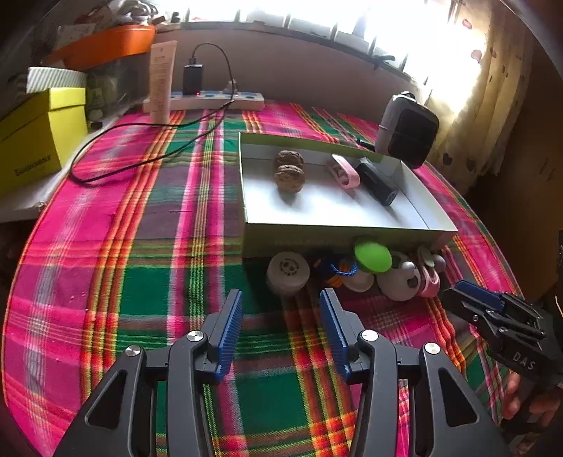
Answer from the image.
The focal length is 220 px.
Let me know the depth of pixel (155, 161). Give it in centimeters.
21.4 cm
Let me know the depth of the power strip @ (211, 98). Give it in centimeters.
34.5 cm
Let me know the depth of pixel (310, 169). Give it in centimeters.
25.7 cm
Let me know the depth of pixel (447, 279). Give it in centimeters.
19.2 cm
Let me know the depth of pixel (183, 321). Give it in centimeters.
11.8 cm
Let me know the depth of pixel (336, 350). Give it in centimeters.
8.0 cm
